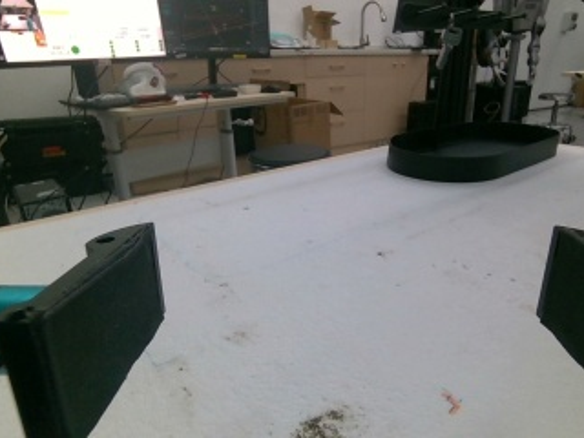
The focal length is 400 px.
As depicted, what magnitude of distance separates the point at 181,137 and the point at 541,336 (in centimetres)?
193.7

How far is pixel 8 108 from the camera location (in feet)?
8.32

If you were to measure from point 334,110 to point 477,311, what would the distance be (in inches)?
95.83

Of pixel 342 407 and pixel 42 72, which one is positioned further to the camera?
pixel 42 72

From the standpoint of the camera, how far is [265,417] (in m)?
0.16

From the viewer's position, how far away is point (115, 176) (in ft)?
5.68

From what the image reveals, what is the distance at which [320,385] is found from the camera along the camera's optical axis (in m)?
0.17

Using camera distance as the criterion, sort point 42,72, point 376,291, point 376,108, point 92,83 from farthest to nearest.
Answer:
point 376,108, point 42,72, point 92,83, point 376,291

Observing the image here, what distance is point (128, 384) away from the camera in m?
0.18

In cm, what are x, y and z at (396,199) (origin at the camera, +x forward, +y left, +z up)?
(39.8, -10.7, 1.9)

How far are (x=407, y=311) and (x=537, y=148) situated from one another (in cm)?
39.5

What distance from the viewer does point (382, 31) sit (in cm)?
330.8

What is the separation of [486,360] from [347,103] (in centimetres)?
302.9

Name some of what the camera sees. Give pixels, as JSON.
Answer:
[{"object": "tray", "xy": [471, 156]}]

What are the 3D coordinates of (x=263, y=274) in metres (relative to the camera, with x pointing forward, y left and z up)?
(0.267, 0.019, -0.037)

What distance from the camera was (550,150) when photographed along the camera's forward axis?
1.708 ft

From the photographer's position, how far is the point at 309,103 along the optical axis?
2327 millimetres

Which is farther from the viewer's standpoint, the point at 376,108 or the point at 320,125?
the point at 376,108
